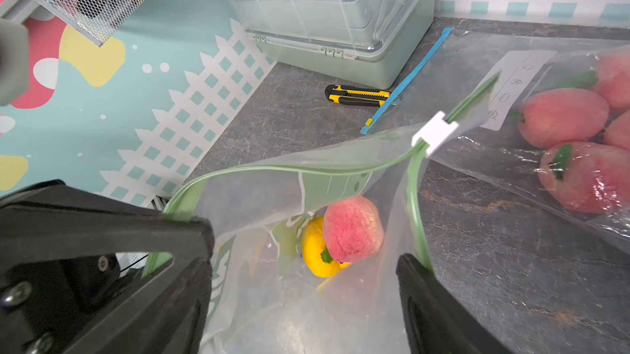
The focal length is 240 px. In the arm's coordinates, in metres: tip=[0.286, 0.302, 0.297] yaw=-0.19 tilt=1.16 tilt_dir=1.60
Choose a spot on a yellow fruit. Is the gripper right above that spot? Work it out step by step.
Yellow fruit: pixel (315, 249)
Spot straight below the gripper: (405, 314)
Gap right in the picture: about -0.083 m
Gap up in the picture: about 0.063 m
Picture right, in the arm's axes = (cos(yaw), sin(yaw)) = (cos(-0.19), sin(-0.19)) = (0.982, -0.189)
Picture up, in the arm's axes = (-sin(yaw), cos(yaw)) = (0.189, 0.982)
Move = gap right * picture right + gap up * picture up = -0.083 * (0.982, -0.189) + 0.063 * (0.189, 0.982) = (-0.070, 0.078) m
Target = tip + move = (0.286, 0.302) + (-0.070, 0.078) = (0.216, 0.380) m
Distance to move = sqrt((-0.070)^2 + 0.078^2) = 0.105 m
Lined up (within 0.02 m)? 0.105 >= 0.02, so no
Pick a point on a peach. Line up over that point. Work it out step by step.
Peach: pixel (352, 228)
Spot straight below the gripper: (405, 314)
Gap right in the picture: about -0.022 m
Gap up in the picture: about 0.069 m
Picture right, in the arm's axes = (cos(yaw), sin(yaw)) = (cos(-0.19), sin(-0.19)) = (0.982, -0.189)
Picture up, in the arm's axes = (-sin(yaw), cos(yaw)) = (0.189, 0.982)
Move = gap right * picture right + gap up * picture up = -0.022 * (0.982, -0.189) + 0.069 * (0.189, 0.982) = (-0.009, 0.072) m
Target = tip + move = (0.286, 0.302) + (-0.009, 0.072) = (0.277, 0.374) m
Distance to move = sqrt((-0.009)^2 + 0.072^2) = 0.073 m
Lined up already (within 0.02 m)? 0.073 >= 0.02, so no
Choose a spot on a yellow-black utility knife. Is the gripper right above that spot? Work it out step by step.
Yellow-black utility knife: pixel (357, 94)
Spot straight below the gripper: (405, 314)
Gap right in the picture: about -0.006 m
Gap up in the picture: about 0.349 m
Picture right, in the arm's axes = (cos(yaw), sin(yaw)) = (cos(-0.19), sin(-0.19)) = (0.982, -0.189)
Picture up, in the arm's axes = (-sin(yaw), cos(yaw)) = (0.189, 0.982)
Move = gap right * picture right + gap up * picture up = -0.006 * (0.982, -0.189) + 0.349 * (0.189, 0.982) = (0.060, 0.344) m
Target = tip + move = (0.286, 0.302) + (0.060, 0.344) = (0.346, 0.646) m
Distance to move = sqrt(0.060^2 + 0.344^2) = 0.349 m
Lined up (within 0.02 m)? 0.349 >= 0.02, so no
